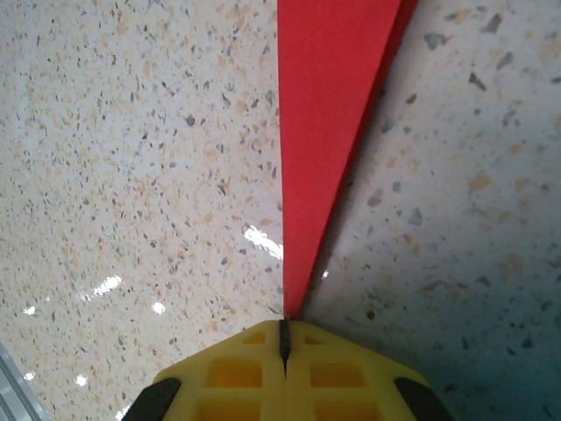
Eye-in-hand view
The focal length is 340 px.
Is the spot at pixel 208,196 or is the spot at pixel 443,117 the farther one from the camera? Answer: The spot at pixel 208,196.
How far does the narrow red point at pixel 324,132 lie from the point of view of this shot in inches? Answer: 3.1 inches.
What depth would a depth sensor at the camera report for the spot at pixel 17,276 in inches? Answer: 7.6 inches.
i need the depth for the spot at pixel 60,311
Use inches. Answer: 6.7 inches.
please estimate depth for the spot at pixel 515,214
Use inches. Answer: 2.5 inches.
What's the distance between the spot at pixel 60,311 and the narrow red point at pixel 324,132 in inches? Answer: 6.5 inches.
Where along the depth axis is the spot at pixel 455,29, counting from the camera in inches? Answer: 2.6 inches.
